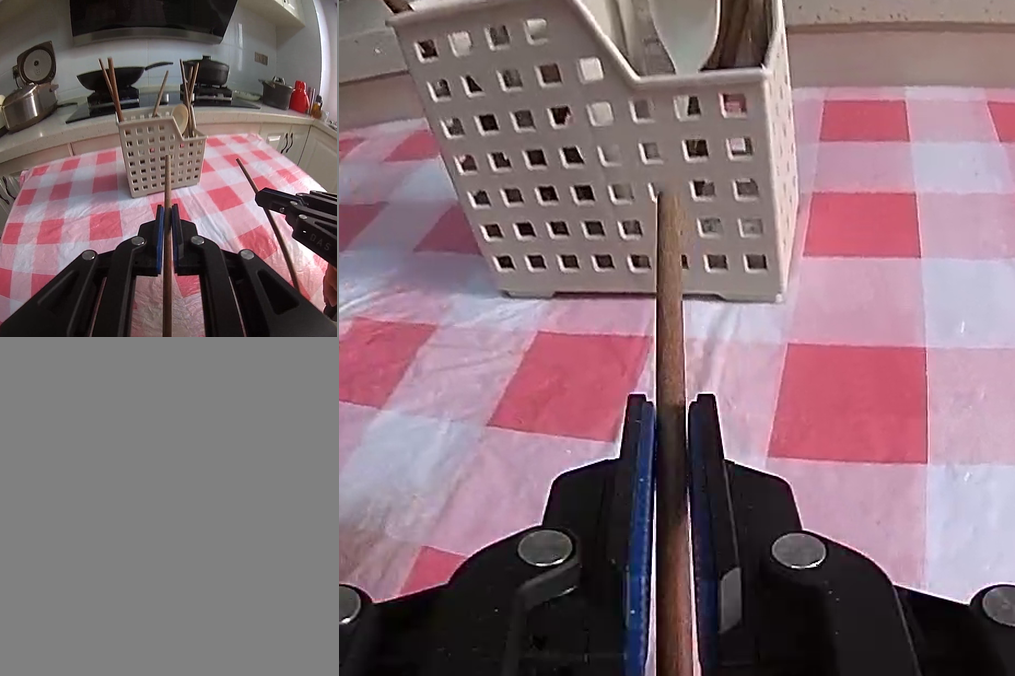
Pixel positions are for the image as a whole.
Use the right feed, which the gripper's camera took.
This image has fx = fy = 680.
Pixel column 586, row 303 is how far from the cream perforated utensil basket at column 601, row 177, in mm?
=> The distance is about 69 mm.
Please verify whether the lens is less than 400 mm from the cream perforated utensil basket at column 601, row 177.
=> yes
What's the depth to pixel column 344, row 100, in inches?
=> Looks like 21.3 in.
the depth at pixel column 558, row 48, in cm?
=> 22.4 cm from the camera.
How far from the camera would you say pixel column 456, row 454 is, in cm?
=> It's roughly 25.5 cm from the lens.
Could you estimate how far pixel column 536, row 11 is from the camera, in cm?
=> The camera is 21.5 cm from pixel column 536, row 11.
